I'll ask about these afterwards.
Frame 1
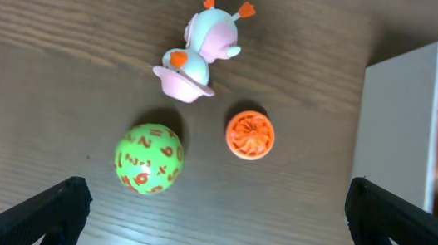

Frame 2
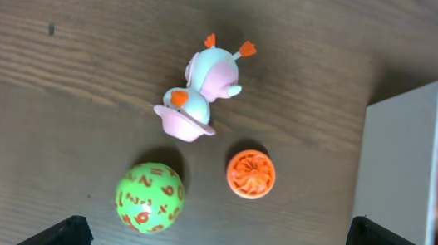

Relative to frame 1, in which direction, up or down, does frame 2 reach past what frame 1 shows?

Up

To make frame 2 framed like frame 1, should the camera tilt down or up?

Down

